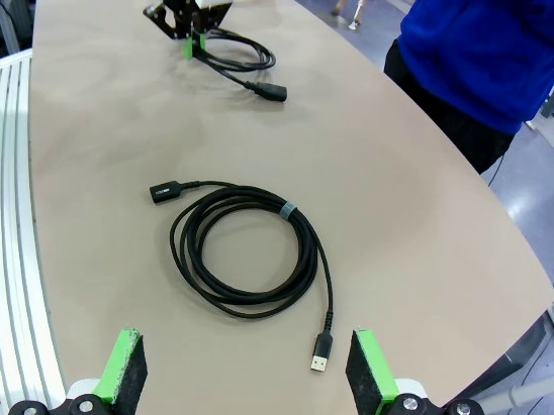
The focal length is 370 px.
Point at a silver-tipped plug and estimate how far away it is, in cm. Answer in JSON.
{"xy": [322, 348], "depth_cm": 31.6}
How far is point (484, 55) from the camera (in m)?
0.50
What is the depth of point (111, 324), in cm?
32.1
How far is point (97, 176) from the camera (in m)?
0.41
